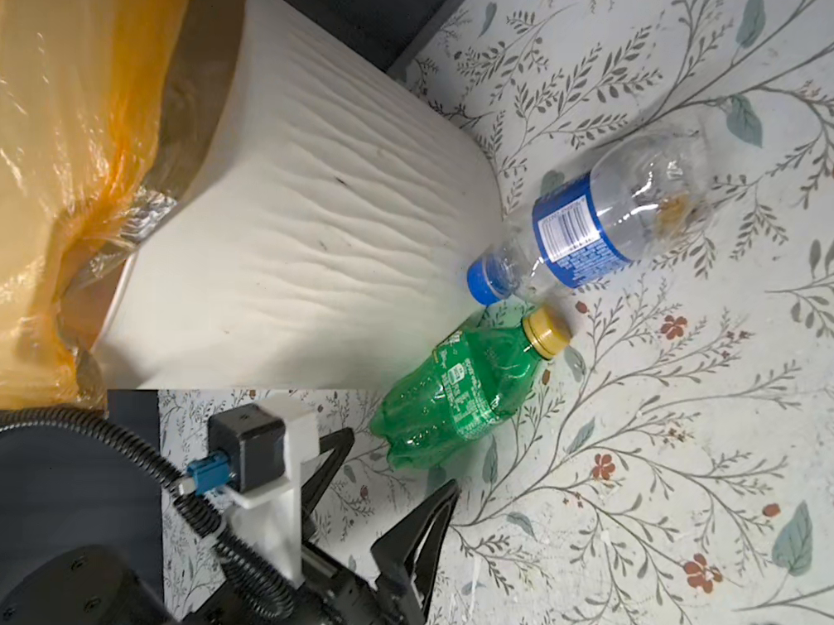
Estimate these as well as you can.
Input: After rotating the image 180 degrees, would the blue cap at [480, 286] be shown lower than the green plastic bottle at [470, 386]?
Output: Yes
Input: If the yellow cap at [547, 331] were shoved to the left across the picture, would it head toward the middle or the edge?
Output: The middle
Input: Which border of the frame, left or right, lies nearest the yellow cap at [547, 331]?
Output: Right
